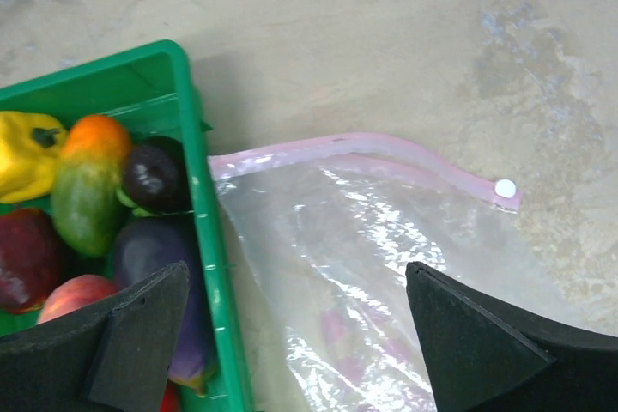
Question: If you slide a card upward over the picture from the bottom, which of the peach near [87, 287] or the yellow pepper near [13, 141] disappears sooner?
Answer: the peach

Question: Suppose a hand presses on the camera-view right side of the peach and shoves it sideways; will the peach go toward the gripper or away from the gripper?
Answer: away from the gripper

Question: If the image is covered over from the bottom upward, is the yellow pepper near [13, 141] hidden before the peach?
Answer: no

Question: In a horizontally flipped print of this photo, which half, left or right, should you tell a friend to check for the yellow pepper near [13, 141]?
Answer: right

